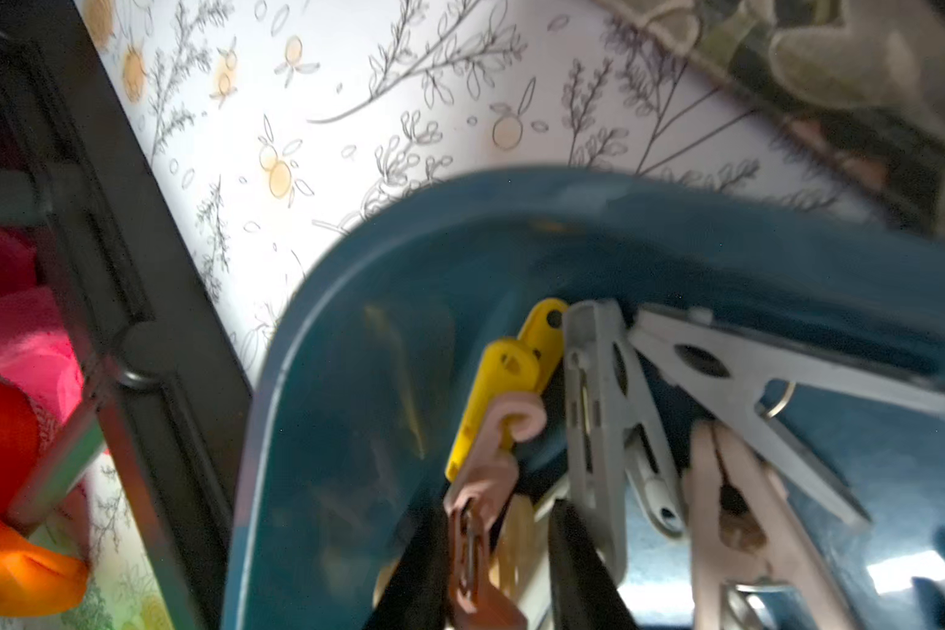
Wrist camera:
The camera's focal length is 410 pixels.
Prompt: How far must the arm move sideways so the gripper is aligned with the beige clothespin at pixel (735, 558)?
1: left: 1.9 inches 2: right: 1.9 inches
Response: 2

